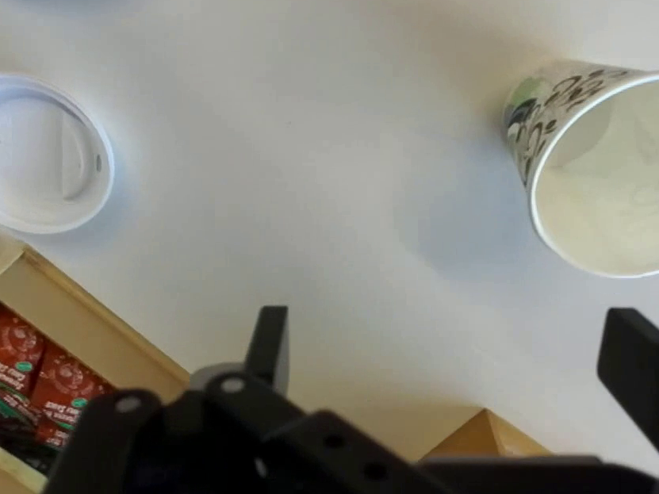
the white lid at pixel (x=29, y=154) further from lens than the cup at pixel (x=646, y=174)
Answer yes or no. Yes.
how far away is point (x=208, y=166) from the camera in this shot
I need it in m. 0.352 metres.
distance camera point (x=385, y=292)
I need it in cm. 39.0 centimetres.
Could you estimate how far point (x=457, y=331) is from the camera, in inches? 15.8 inches.
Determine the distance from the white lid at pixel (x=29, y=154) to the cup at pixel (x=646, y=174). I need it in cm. 33.5 centimetres.
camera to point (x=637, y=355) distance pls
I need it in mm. 139 millimetres.
